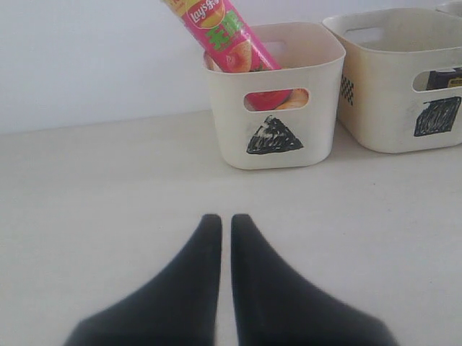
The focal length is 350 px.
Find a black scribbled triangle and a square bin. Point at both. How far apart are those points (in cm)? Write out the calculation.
Black scribbled triangle: at (273, 137), depth: about 44.5 cm
Square bin: at (292, 137), depth: about 44.5 cm
Difference in the image plane: about 2.5 cm
Depth difference = 44.5 - 44.5 = 0.0 cm
Total distance = sqrt(difference in the image plane^2 + depth difference^2) = sqrt(2.5^2 + 0.0^2) = 2.5 cm
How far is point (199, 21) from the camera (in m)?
0.454
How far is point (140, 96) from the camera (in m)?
0.655
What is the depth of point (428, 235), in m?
0.356
